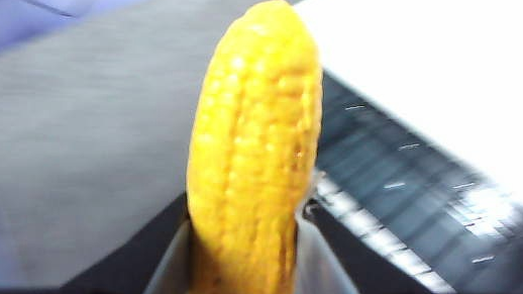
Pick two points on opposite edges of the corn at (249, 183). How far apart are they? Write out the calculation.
Physical size ≈ 3.0 cm
Endpoints: (187, 174), (304, 191)
Size in pixels = √((304 - 187)² + (191 - 174)²) = 118 px
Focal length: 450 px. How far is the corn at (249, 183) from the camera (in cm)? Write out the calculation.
Depth = focal length × physical size / size in pixels = 450 × 3.0 / 118 = 11.4 cm
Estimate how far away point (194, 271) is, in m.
0.115
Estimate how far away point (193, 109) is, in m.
0.578
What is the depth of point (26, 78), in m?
0.638
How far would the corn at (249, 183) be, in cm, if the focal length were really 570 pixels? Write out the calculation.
Depth = focal length × physical size / size in pixels = 570 × 3.0 / 118 = 14.5 cm
